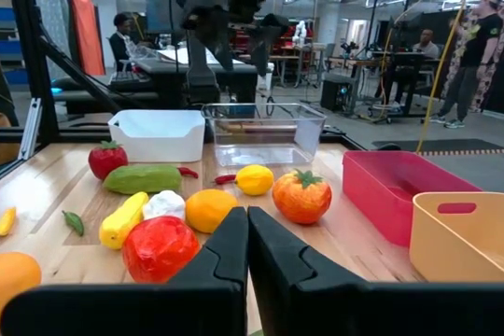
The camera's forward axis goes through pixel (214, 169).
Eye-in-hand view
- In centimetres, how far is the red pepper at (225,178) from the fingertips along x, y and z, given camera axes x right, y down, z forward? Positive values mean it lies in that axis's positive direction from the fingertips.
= 0.2, -0.4, 43.3
